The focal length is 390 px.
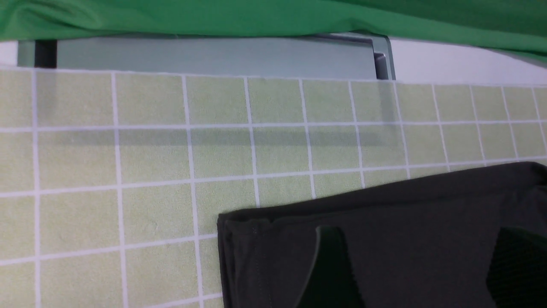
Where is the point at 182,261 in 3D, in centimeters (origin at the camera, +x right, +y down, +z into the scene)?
(-6.2, 6.8, 25.7)

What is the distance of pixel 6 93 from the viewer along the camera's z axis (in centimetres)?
23.9

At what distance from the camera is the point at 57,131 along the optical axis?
0.805ft

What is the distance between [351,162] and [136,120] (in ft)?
0.556

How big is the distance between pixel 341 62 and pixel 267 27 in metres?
0.075

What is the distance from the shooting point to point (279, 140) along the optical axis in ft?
0.981

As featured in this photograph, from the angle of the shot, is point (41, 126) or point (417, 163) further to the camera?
point (417, 163)

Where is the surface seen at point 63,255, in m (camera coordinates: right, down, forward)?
(-0.128, 0.058, 0.234)

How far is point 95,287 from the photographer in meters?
0.237

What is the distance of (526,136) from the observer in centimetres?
41.2

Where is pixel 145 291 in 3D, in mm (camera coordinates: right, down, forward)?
(-82, 84, 246)

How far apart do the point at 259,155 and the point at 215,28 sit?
9.8 centimetres

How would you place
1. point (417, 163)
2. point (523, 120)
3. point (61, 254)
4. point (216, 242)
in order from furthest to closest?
1. point (523, 120)
2. point (417, 163)
3. point (216, 242)
4. point (61, 254)

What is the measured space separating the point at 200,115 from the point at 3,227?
0.137 m

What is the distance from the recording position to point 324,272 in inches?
3.60

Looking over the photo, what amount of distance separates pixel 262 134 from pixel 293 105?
0.037 metres

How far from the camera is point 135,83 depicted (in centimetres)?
26.7

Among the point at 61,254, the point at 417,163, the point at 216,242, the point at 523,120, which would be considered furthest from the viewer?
the point at 523,120

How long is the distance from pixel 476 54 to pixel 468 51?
11mm

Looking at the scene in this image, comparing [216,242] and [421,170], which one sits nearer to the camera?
[216,242]

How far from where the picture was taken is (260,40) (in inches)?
12.14

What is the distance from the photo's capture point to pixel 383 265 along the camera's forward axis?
30.7 centimetres

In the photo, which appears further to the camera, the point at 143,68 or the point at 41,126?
the point at 143,68
